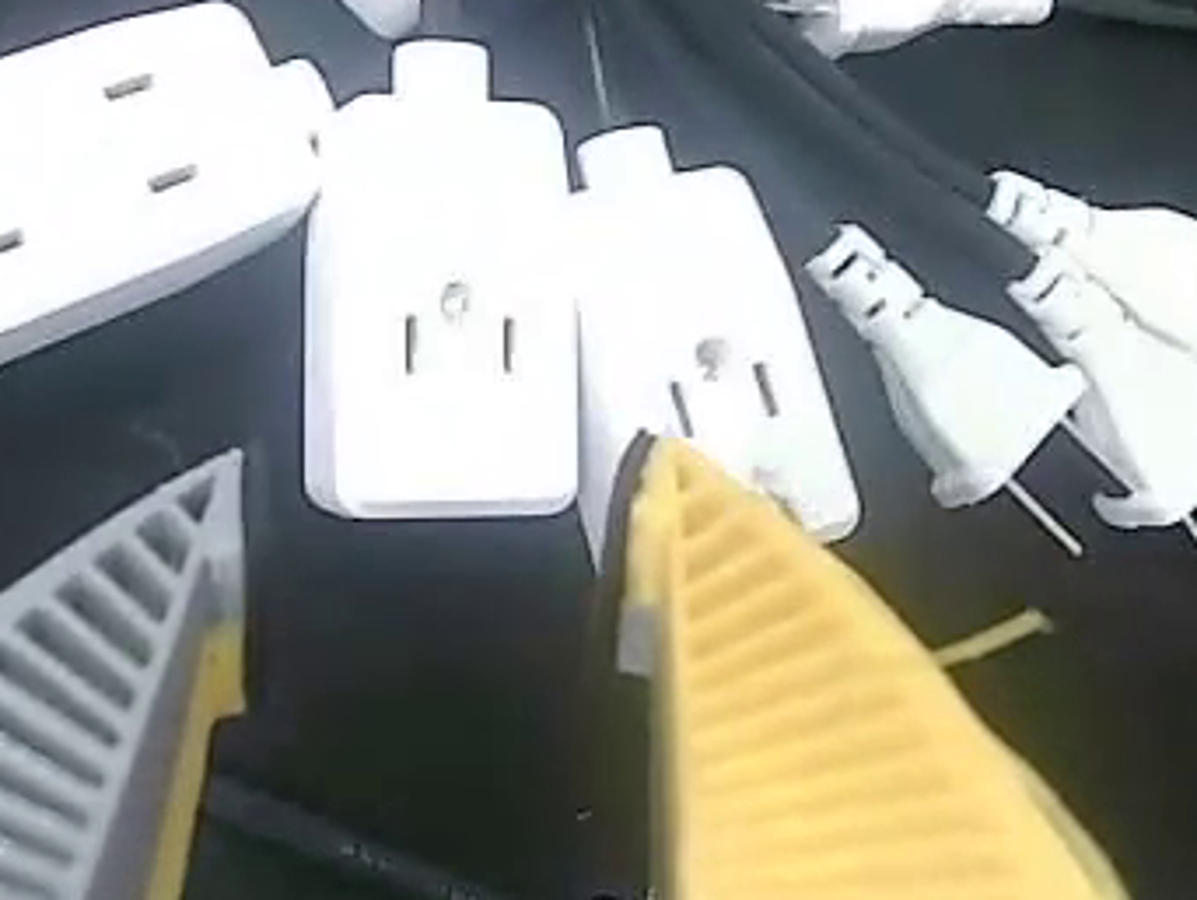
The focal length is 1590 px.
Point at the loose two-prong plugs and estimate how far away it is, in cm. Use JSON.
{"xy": [936, 376], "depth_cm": 21.0}
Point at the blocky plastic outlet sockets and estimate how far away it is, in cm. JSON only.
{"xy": [82, 173], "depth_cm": 17.6}
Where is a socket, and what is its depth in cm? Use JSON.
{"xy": [442, 330], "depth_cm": 18.1}
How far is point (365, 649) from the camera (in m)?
0.192
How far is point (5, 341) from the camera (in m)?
0.175
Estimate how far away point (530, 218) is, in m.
0.187
